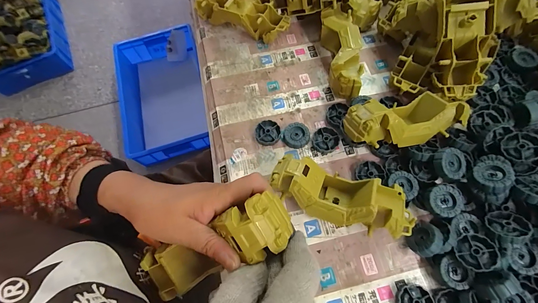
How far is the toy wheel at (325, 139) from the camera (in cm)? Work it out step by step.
Endpoints: (311, 140), (339, 140)
True size ≈ 4.2 cm
Apparent size = 339 − 311 = 28 px
Focal length ≈ 260 px
Distance = focal length × true size ÷ apparent size = 260 × 4.2 ÷ 28 = 39.0 cm
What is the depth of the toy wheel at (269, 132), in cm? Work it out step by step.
Endpoints: (267, 119), (267, 145)
True size ≈ 4.0 cm
Apparent size = 145 − 119 = 26 px
Distance = focal length × true size ÷ apparent size = 260 × 4.0 ÷ 26 = 40.0 cm
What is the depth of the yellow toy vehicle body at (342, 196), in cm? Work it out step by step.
Endpoints: (271, 176), (416, 219)
True size ≈ 18.9 cm
Apparent size = √((416 − 271)² + (219 − 176)²) = 151 px
Distance = focal length × true size ÷ apparent size = 260 × 18.9 ÷ 151 = 32.5 cm
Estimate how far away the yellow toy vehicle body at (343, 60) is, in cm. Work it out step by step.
Endpoints: (333, 8), (353, 98)
True size ≈ 14.8 cm
Apparent size = √((353 − 333)² + (98 − 8)²) = 92 px
Distance = focal length × true size ÷ apparent size = 260 × 14.8 ÷ 92 = 41.8 cm
